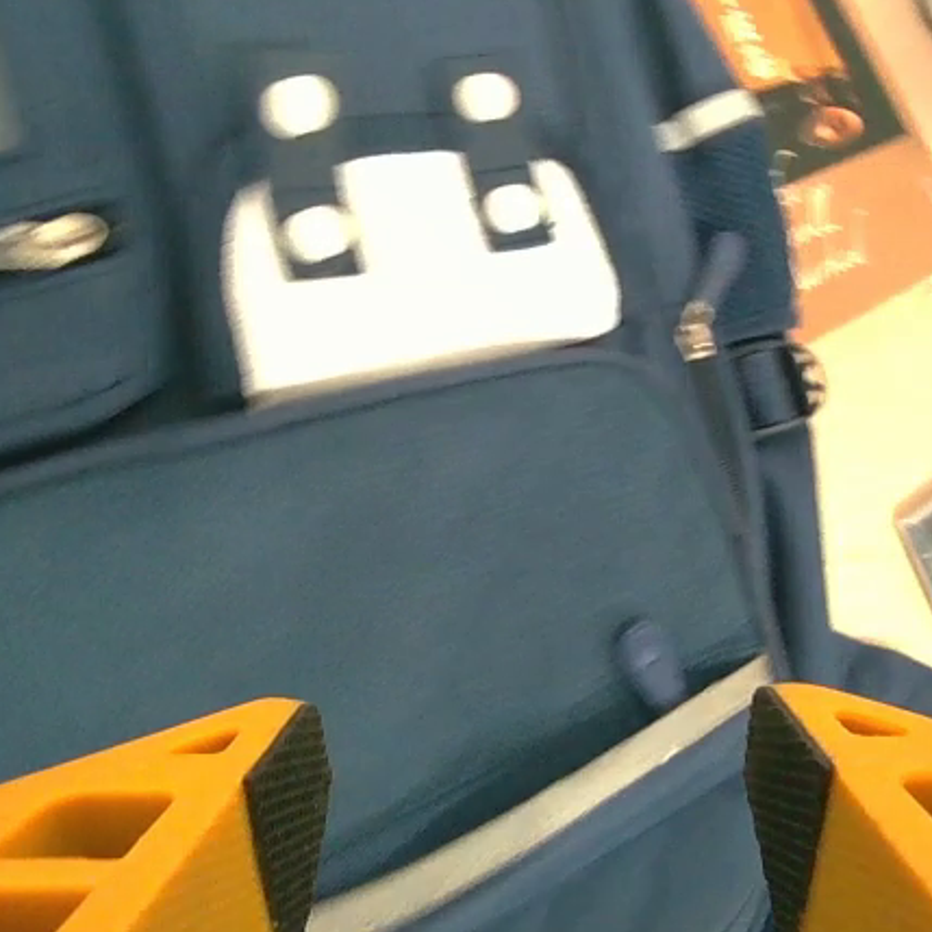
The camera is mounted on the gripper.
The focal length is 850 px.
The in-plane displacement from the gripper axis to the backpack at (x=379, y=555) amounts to 4 centimeters left and 5 centimeters down.
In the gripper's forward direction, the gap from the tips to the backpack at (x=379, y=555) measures 10 centimeters.
